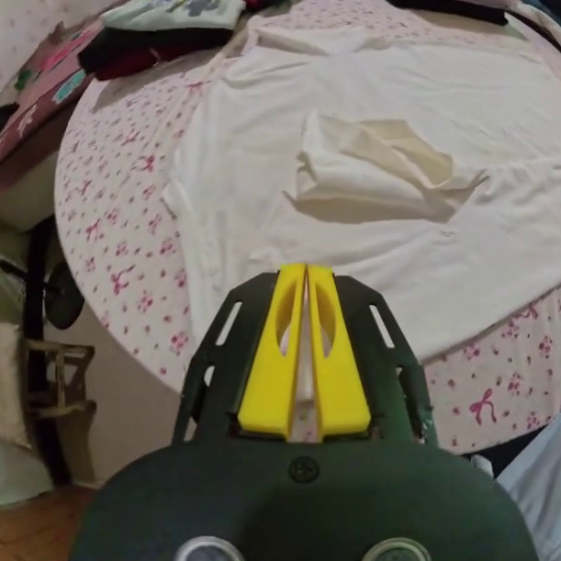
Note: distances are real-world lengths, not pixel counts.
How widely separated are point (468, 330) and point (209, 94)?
0.357m

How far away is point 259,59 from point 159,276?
30.4 centimetres

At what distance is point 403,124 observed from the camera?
20.1 cm

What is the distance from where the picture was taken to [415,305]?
16.2 cm

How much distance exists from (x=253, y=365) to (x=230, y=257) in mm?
130

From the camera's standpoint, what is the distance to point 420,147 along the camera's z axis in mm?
191

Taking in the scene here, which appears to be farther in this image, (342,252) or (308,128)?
(308,128)

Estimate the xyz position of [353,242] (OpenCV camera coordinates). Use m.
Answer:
(0.053, -0.027, 0.179)

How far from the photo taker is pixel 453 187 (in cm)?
17.7

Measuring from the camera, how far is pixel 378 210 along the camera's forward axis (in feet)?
0.587

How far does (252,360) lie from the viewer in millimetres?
77

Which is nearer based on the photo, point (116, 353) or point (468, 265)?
point (468, 265)

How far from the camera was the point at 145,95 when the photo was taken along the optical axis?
28.3 centimetres

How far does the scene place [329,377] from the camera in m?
0.071

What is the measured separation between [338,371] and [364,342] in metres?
0.014

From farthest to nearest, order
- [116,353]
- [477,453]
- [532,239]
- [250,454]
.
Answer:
1. [116,353]
2. [532,239]
3. [477,453]
4. [250,454]

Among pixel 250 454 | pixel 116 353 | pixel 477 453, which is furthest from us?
pixel 116 353

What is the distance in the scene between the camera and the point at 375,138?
200 millimetres

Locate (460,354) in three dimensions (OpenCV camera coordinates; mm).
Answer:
(126, 55, 150)

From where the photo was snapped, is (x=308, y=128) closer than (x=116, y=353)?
Yes

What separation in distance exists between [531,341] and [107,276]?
0.369 m

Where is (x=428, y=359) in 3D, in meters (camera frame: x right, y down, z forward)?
(0.101, 0.056, 0.155)
